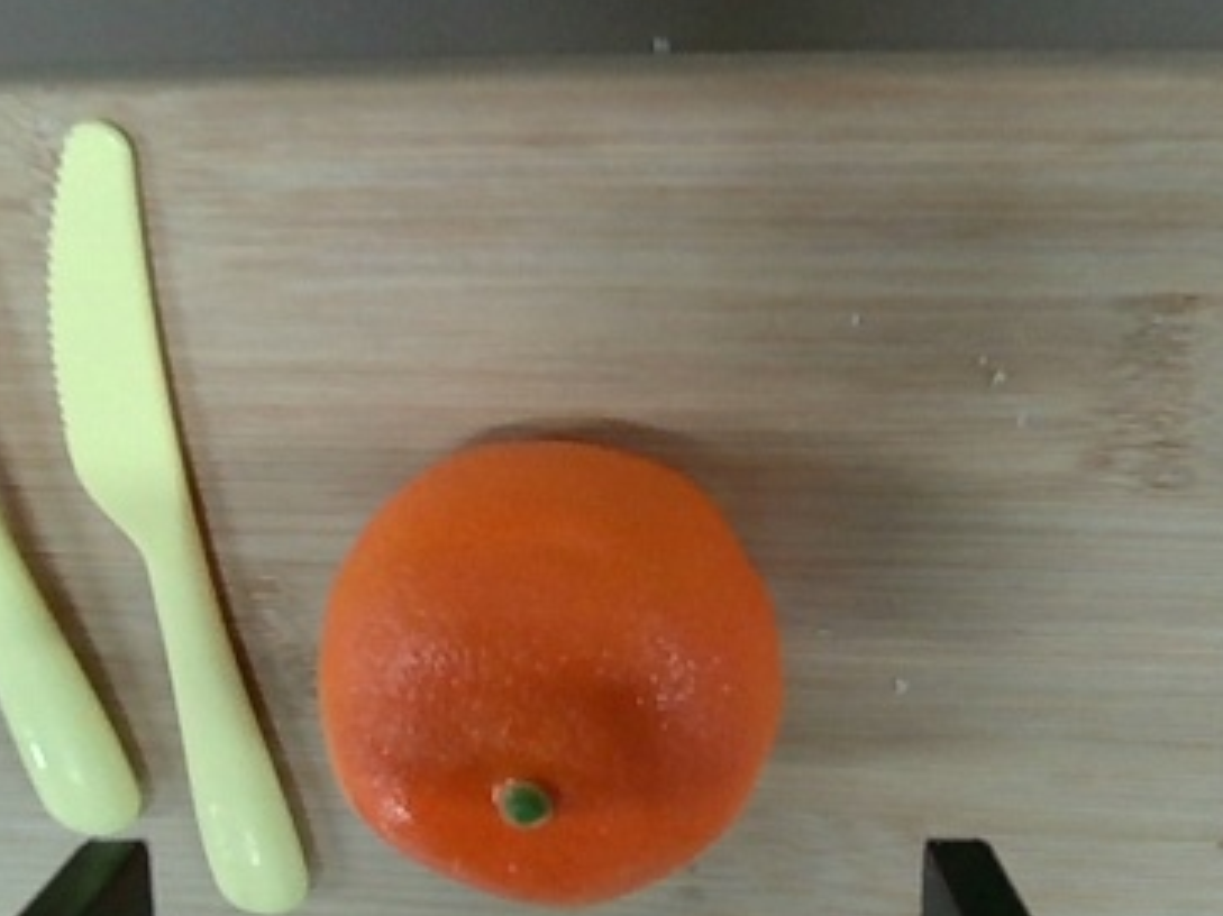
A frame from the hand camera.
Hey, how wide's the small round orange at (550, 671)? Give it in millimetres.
Roughly 73mm

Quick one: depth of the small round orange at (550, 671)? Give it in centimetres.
Roughly 18.7cm

